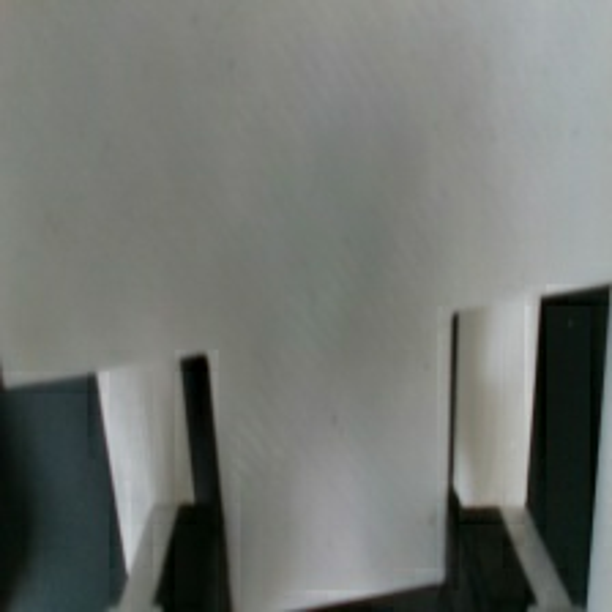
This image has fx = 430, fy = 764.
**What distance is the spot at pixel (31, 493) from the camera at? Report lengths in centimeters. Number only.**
10.4

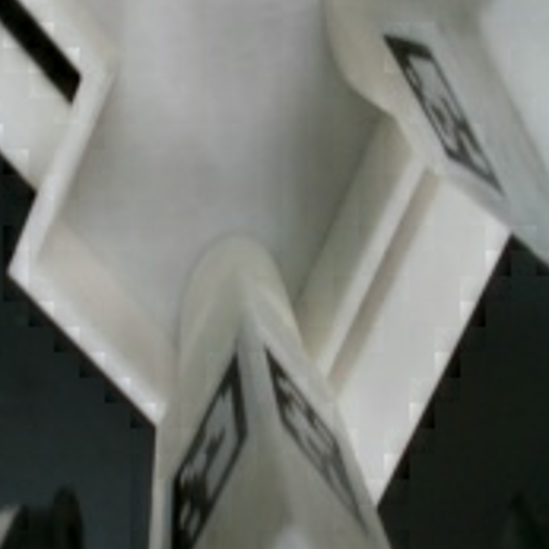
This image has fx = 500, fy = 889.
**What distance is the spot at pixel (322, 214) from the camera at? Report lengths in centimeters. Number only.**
15.3

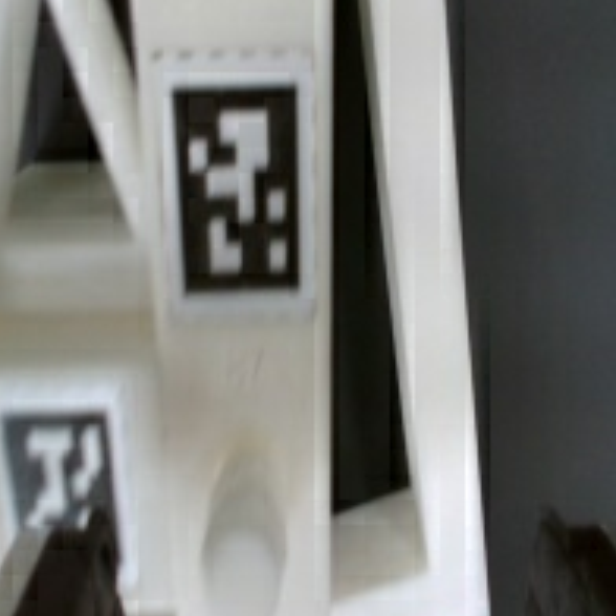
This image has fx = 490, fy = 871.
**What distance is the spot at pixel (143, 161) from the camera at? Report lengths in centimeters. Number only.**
8.7

